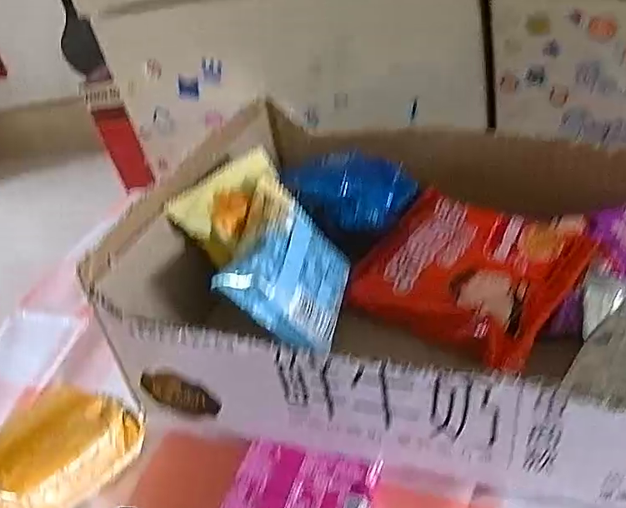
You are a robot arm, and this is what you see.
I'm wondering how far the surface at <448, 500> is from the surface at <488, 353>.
around 6.6 cm

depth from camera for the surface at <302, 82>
around 37.9 cm

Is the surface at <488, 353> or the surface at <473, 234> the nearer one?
the surface at <488, 353>

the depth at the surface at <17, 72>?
around 114.1 cm

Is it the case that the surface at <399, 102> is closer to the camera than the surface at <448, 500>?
no

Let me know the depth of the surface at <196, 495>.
around 26.1 cm

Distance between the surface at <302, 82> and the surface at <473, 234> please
around 15.1 cm

